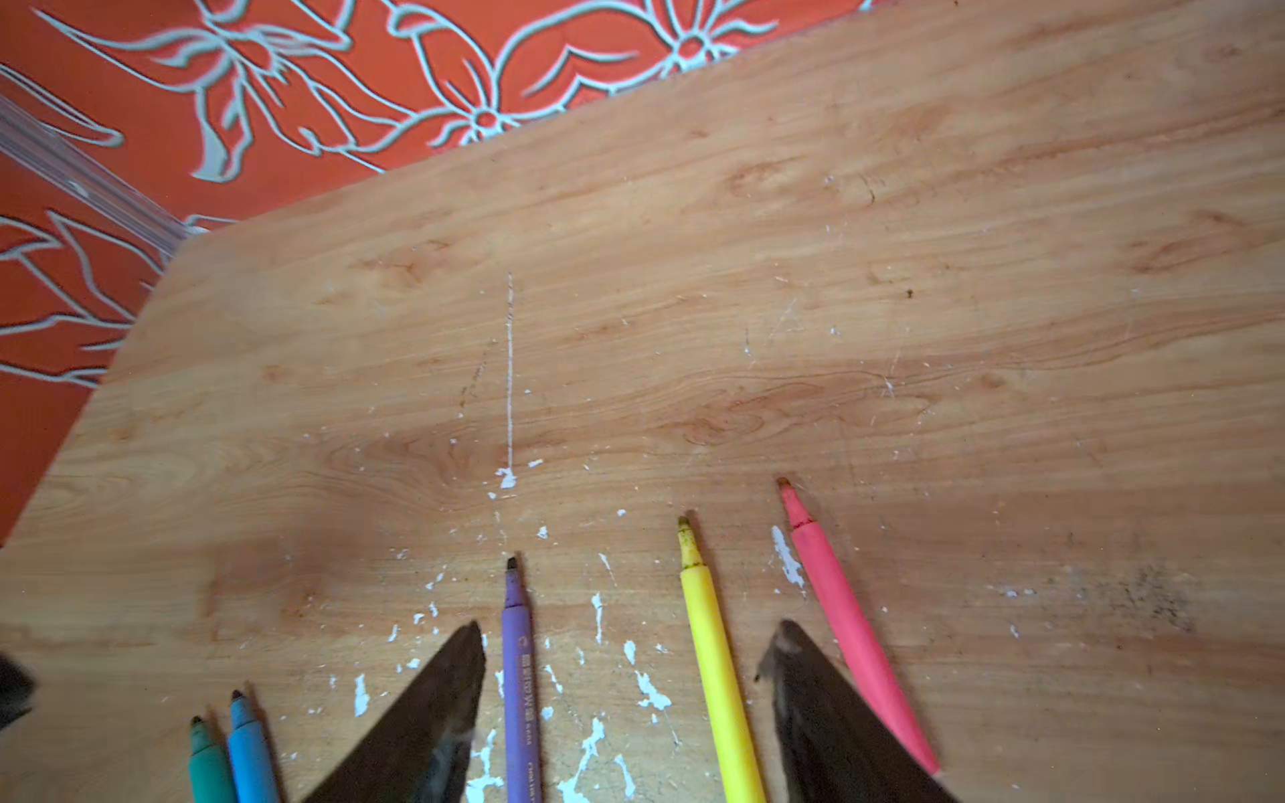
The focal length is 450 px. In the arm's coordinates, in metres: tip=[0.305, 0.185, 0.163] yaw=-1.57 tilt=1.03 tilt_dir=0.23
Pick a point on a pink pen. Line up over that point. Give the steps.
Pink pen: pixel (848, 626)
Going straight down, the gripper lands at: (725, 654)
Error right in the image ~ 0.054 m
Error up in the image ~ 0.009 m
Image right, in the arm's axes = (cos(yaw), sin(yaw)) = (cos(-1.57), sin(-1.57)) = (0.001, -1.000)
Image up, in the arm's axes = (-sin(yaw), cos(yaw)) = (1.000, 0.001)
Move = error right * image right + error up * image up = 0.054 * (0.001, -1.000) + 0.009 * (1.000, 0.001) = (0.009, -0.054) m
Goal = tip + move = (0.305, 0.185) + (0.009, -0.054) = (0.314, 0.131) m
Length of the move = sqrt(0.009**2 + (-0.054)**2) = 0.055 m
Already lined up (within 0.02 m)? 0.055 >= 0.02, so no
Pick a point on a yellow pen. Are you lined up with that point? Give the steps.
Yellow pen: pixel (717, 681)
Going straight down, the gripper lands at: (725, 654)
Error right in the image ~ -0.005 m
Error up in the image ~ -0.010 m
Image right, in the arm's axes = (cos(yaw), sin(yaw)) = (cos(-1.57), sin(-1.57)) = (0.001, -1.000)
Image up, in the arm's axes = (-sin(yaw), cos(yaw)) = (1.000, 0.001)
Move = error right * image right + error up * image up = -0.005 * (0.001, -1.000) + (-0.010) * (1.000, 0.001) = (-0.010, 0.005) m
Goal = tip + move = (0.305, 0.185) + (-0.010, 0.005) = (0.295, 0.190) m
Length of the move = sqrt((-0.010)**2 + 0.005**2) = 0.011 m
Lined up (within 0.02 m)? 0.011 < 0.02, so yes
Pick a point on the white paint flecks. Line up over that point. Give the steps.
White paint flecks: pixel (650, 688)
Going straight down, the gripper lands at: (725, 654)
Error right in the image ~ -0.040 m
Error up in the image ~ -0.013 m
Image right, in the arm's axes = (cos(yaw), sin(yaw)) = (cos(-1.57), sin(-1.57)) = (0.001, -1.000)
Image up, in the arm's axes = (-sin(yaw), cos(yaw)) = (1.000, 0.001)
Move = error right * image right + error up * image up = -0.040 * (0.001, -1.000) + (-0.013) * (1.000, 0.001) = (-0.013, 0.040) m
Goal = tip + move = (0.305, 0.185) + (-0.013, 0.040) = (0.292, 0.225) m
Length of the move = sqrt((-0.013)**2 + 0.040**2) = 0.042 m
Already lined up (within 0.02 m)? 0.042 >= 0.02, so no
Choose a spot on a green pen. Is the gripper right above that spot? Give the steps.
Green pen: pixel (205, 765)
Going straight down, the gripper lands at: (725, 654)
Error right in the image ~ -0.307 m
Error up in the image ~ -0.050 m
Image right, in the arm's axes = (cos(yaw), sin(yaw)) = (cos(-1.57), sin(-1.57)) = (0.001, -1.000)
Image up, in the arm's axes = (-sin(yaw), cos(yaw)) = (1.000, 0.001)
Move = error right * image right + error up * image up = -0.307 * (0.001, -1.000) + (-0.050) * (1.000, 0.001) = (-0.050, 0.307) m
Goal = tip + move = (0.305, 0.185) + (-0.050, 0.307) = (0.255, 0.492) m
Length of the move = sqrt((-0.050)**2 + 0.307**2) = 0.311 m
Lined up (within 0.02 m)? 0.311 >= 0.02, so no
